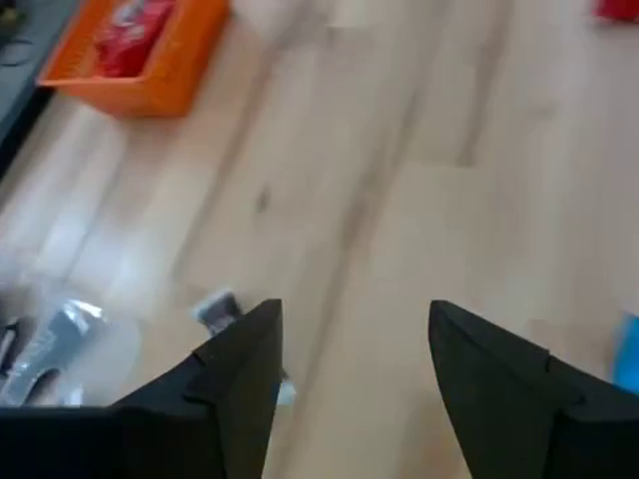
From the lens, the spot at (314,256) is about 26 centimetres away.
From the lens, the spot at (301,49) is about 34 centimetres away.
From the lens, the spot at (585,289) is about 21 centimetres away.
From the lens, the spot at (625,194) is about 22 centimetres away.
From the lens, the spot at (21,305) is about 32 centimetres away.
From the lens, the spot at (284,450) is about 22 centimetres away.
